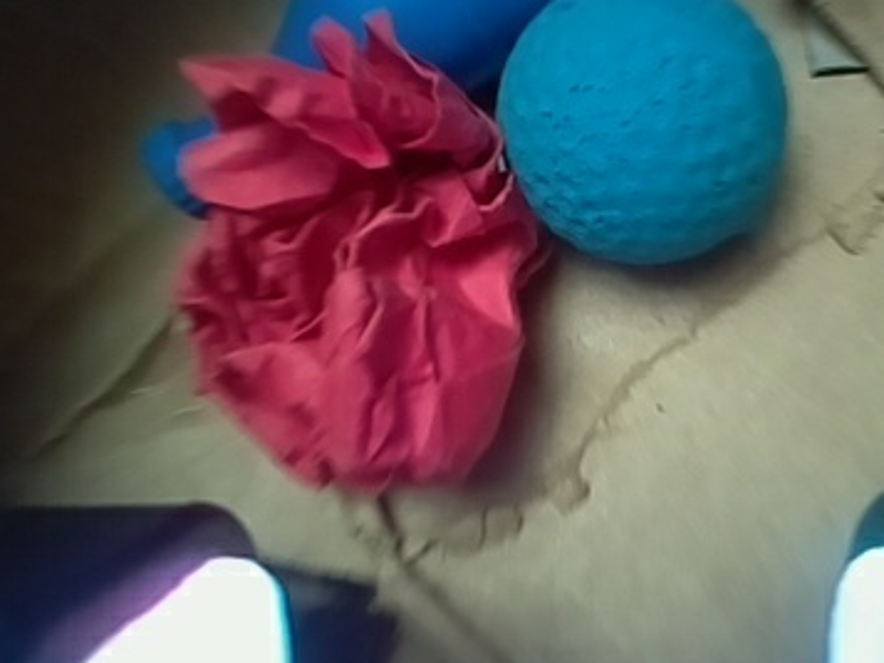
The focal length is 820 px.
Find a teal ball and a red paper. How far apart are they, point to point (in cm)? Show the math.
Teal ball: at (642, 110), depth: about 10.1 cm
Red paper: at (365, 253), depth: about 10.6 cm
Offset in the image plane: about 4.0 cm
Depth offset = 10.6 - 10.1 = 0.5 cm
Total distance = sqrt(offset in the image plane^2 + depth offset^2) = sqrt(4.0^2 + 0.5^2) = 4.0 cm
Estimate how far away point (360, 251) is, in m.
0.106
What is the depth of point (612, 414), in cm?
12.1
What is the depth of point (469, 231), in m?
0.109
